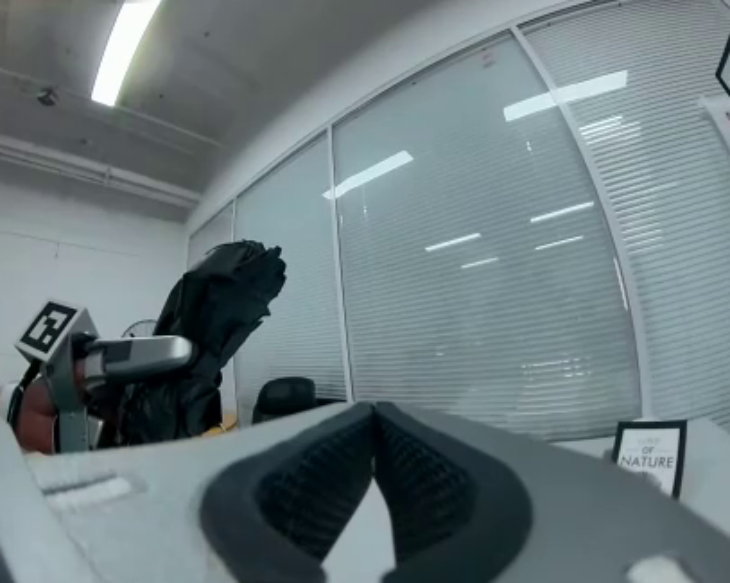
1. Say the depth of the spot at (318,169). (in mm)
I'd say 1493 mm.
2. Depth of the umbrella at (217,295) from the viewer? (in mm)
Close to 247 mm.
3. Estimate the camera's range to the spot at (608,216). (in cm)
About 65.4 cm.
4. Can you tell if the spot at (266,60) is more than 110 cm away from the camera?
yes
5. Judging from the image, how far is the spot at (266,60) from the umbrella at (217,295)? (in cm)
Straight line: 297.1 cm.
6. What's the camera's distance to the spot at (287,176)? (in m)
1.672 m from the camera.
